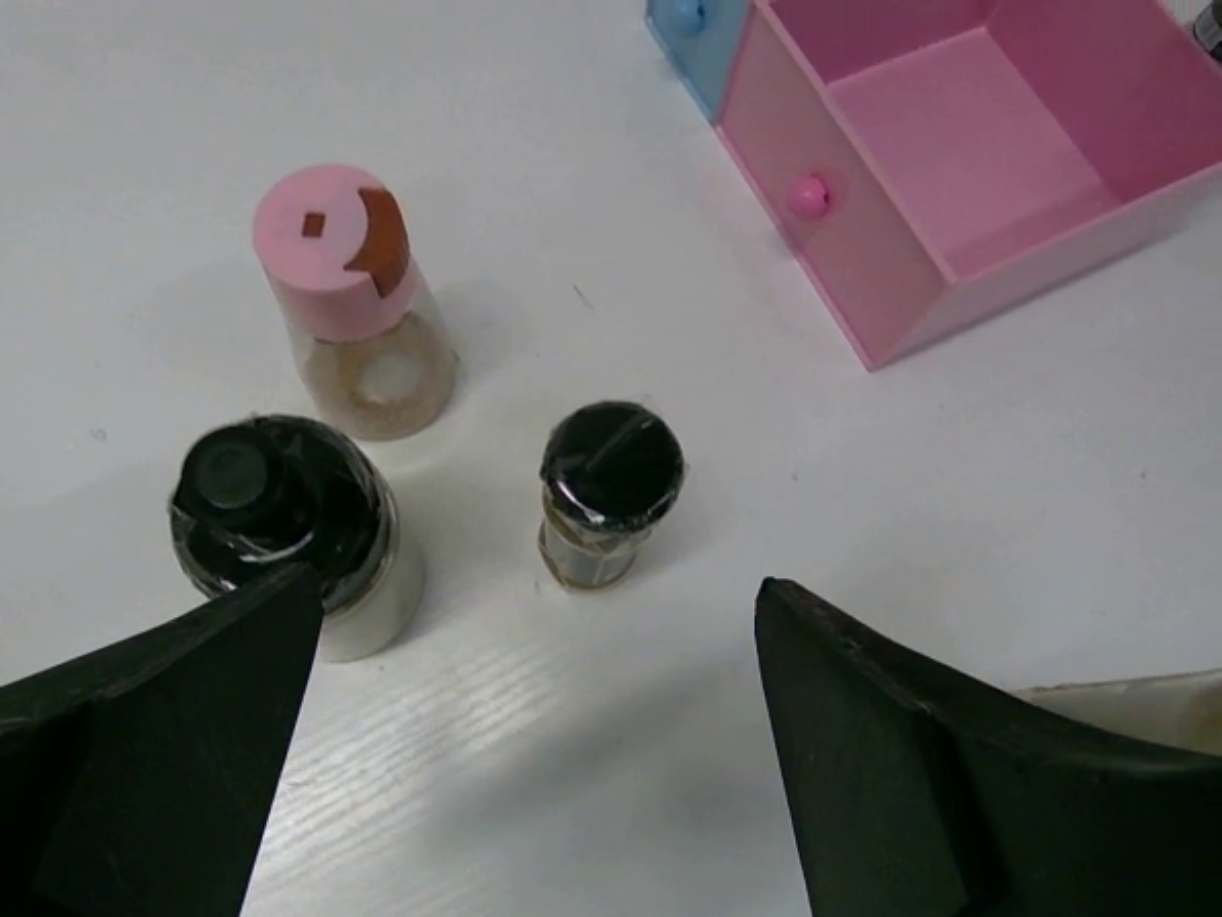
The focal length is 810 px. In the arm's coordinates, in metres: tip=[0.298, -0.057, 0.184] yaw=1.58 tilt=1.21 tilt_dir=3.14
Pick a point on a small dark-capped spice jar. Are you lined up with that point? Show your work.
Small dark-capped spice jar: pixel (614, 460)
Where the gripper would land if it went straight down: (530, 687)
Offset right in the image ~ 0.022 m
Offset up in the image ~ 0.054 m
Image right, in the arm's axes = (cos(yaw), sin(yaw)) = (cos(1.58), sin(1.58)) = (-0.009, 1.000)
Image up, in the arm's axes = (-sin(yaw), cos(yaw)) = (-1.000, -0.009)
Move = offset right * image right + offset up * image up = 0.022 * (-0.009, 1.000) + 0.054 * (-1.000, -0.009) = (-0.054, 0.022) m
Target = tip + move = (0.298, -0.057) + (-0.054, 0.022) = (0.244, -0.035) m
Distance to move = sqrt((-0.054)**2 + 0.022**2) = 0.058 m
Lined up (within 0.02 m)? 0.058 >= 0.02, so no
